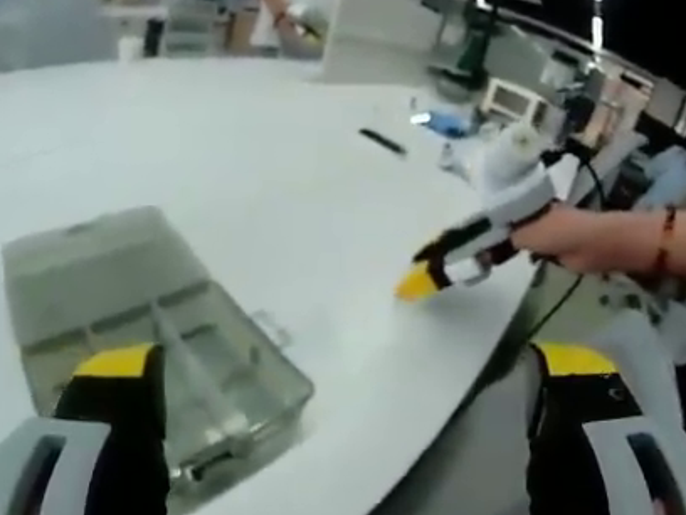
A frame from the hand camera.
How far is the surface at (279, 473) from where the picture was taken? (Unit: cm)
20.7
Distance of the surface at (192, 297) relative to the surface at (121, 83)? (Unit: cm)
72.5
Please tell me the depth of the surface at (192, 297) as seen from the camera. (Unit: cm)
25.4
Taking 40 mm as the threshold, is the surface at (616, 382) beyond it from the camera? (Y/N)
Y
